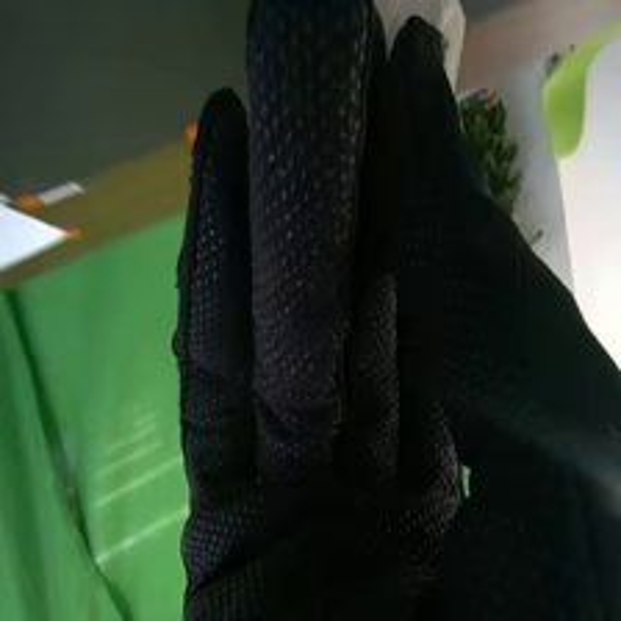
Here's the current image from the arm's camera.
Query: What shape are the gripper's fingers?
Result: They are long and narrow with rounded tips.
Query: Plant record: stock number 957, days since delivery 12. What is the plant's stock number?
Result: The plant's stock number is 957.
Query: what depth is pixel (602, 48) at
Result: 2.15 m
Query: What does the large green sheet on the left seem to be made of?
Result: It seems to be made of fabric.
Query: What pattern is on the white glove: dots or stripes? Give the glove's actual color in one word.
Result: Black
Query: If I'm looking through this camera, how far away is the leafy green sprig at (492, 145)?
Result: 2.61 m
